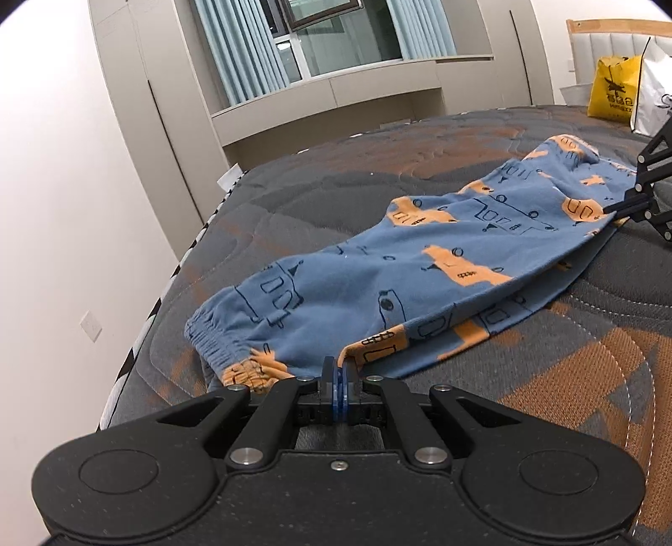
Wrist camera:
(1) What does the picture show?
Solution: Black robot grippers are handling a blue garment with orange patterns on a bed with a dark quilted cover, in a room with a curtained window.
(2) Based on this photo, what's the distance between the spot at pixel column 236, row 35 and the elastic cuff seen at column 210, row 336?
Solution: 2321 mm
(3) Compared with the spot at pixel column 538, row 303, is the elastic cuff seen at column 210, row 336 farther from the camera?
Solution: yes
(4) The spot at pixel column 580, row 151 and the spot at pixel column 236, row 35: which is further from the camera?
Solution: the spot at pixel column 236, row 35
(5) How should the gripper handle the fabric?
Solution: Pinch its edge gently and lift slowly.
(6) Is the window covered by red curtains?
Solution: No, the curtains are light blue.
